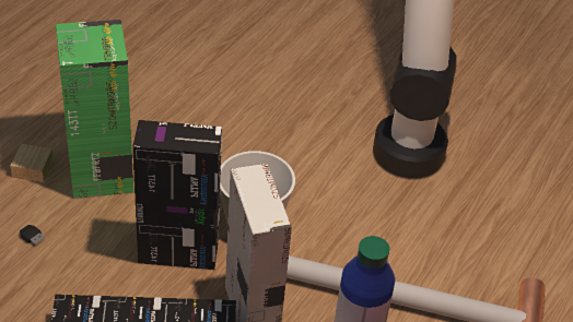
Question: Check the photo: how much farther is the block at [32, 163] than the bottle at [364, 300]? No need to be exact.
Answer: 21 centimetres behind.

Question: Check the photo: how much farther is the spot at pixel [247, 27] than the spot at pixel [245, 303]? No need to be exact.
Answer: 44 centimetres behind.

Question: Check the photo: how much farther is the spot at pixel [565, 115] than the spot at pixel [182, 134]? No need to be exact.
Answer: 34 centimetres behind.

Question: Check the photo: how much farther is the spot at pixel [162, 109] than the spot at pixel [254, 246]? No need to be exact.
Answer: 37 centimetres behind.

Question: I want to know how far the spot at pixel [197, 240] is from the camera. No need to be exact.
Answer: Around 116 centimetres.

